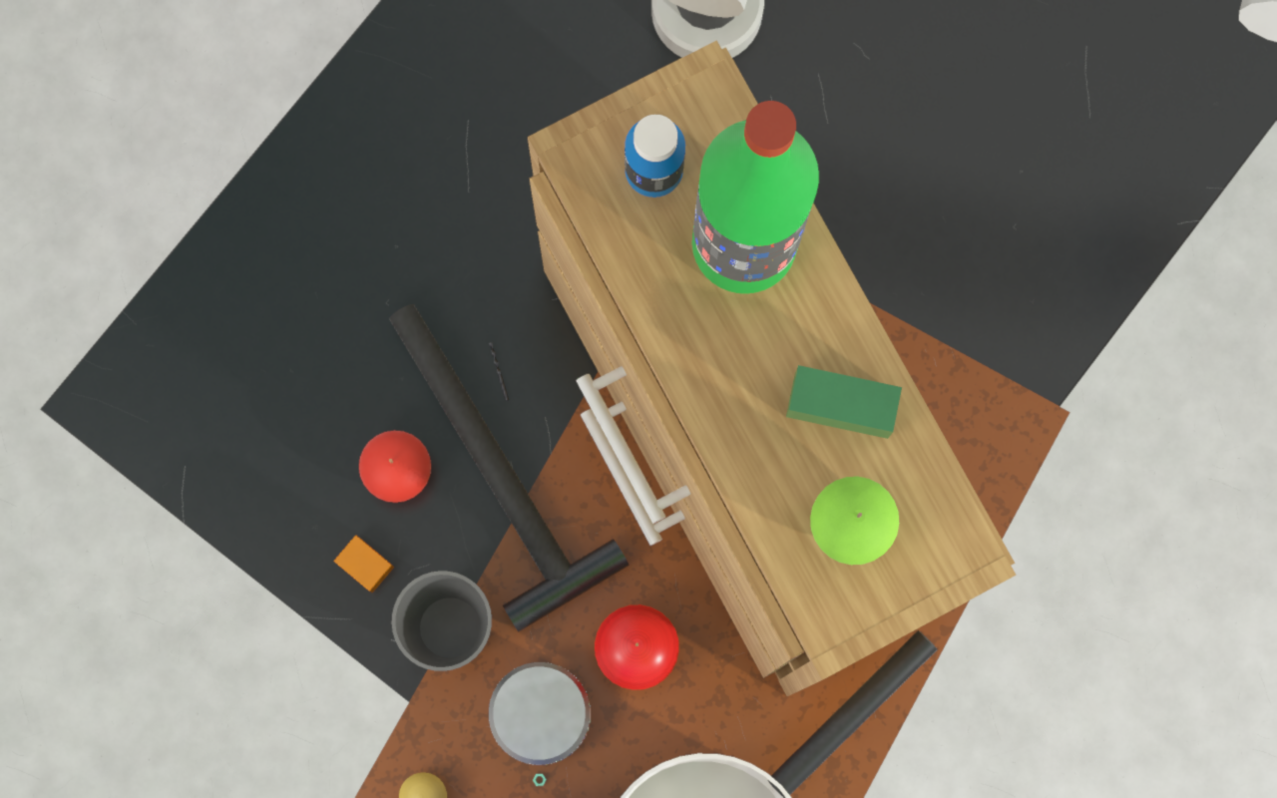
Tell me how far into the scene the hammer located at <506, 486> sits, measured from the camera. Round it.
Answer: 1.9 metres
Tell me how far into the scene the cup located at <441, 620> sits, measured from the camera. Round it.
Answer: 1.9 metres
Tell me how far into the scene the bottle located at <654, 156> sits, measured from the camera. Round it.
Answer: 1.6 metres
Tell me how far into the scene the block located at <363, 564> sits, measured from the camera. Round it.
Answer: 1.9 metres
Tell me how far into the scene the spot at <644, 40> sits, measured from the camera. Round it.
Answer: 2.0 metres
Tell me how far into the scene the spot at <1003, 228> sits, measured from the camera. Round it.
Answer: 2.0 metres
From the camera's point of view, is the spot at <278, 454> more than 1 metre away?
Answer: Yes
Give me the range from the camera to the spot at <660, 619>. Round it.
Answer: 1.9 metres
